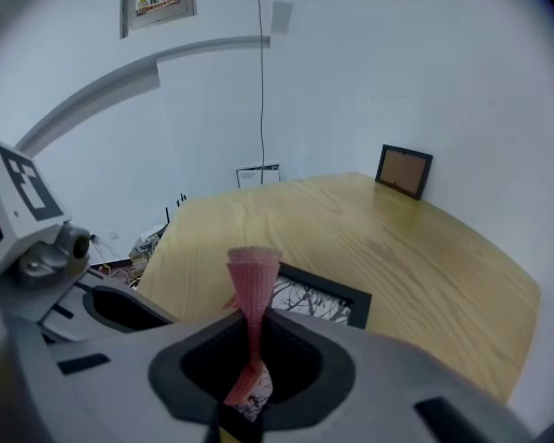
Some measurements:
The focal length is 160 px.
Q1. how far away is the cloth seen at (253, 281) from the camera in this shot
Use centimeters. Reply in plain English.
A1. It's about 9.5 centimetres away.

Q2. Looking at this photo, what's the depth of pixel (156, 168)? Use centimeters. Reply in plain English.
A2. Approximately 88.8 centimetres.

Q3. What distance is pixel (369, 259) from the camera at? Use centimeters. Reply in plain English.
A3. Pixel (369, 259) sits about 19.8 centimetres away.

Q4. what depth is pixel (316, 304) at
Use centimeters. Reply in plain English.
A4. Roughly 13.9 centimetres from the viewpoint.

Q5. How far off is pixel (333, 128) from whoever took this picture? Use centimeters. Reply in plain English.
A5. Roughly 61.6 centimetres.

